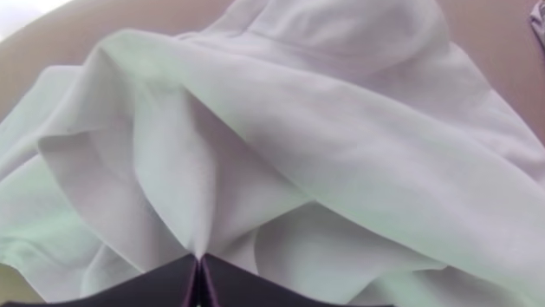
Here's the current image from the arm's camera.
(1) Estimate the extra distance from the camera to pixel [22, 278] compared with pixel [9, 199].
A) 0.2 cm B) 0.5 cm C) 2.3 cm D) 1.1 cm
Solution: C)
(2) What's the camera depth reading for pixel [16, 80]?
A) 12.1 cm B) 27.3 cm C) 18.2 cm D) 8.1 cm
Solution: C)
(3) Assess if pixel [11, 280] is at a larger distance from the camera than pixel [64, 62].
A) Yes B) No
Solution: B)
